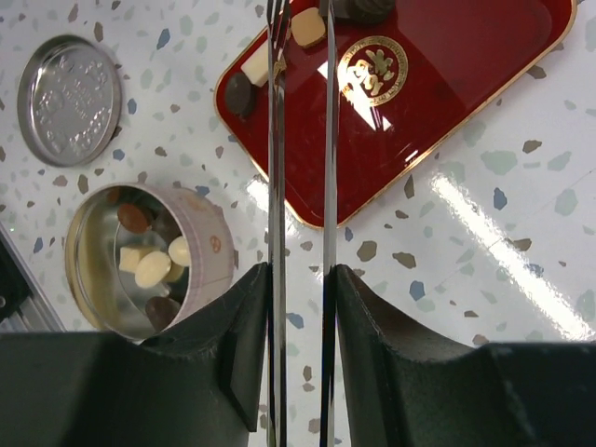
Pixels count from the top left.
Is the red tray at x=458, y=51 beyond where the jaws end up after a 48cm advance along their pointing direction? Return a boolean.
False
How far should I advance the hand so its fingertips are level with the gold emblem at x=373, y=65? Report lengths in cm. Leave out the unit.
20.4
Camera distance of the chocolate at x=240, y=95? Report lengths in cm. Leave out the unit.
30.8
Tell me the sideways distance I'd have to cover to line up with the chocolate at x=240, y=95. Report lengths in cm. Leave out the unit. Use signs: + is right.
-5.3
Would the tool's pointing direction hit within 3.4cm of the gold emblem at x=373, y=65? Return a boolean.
False
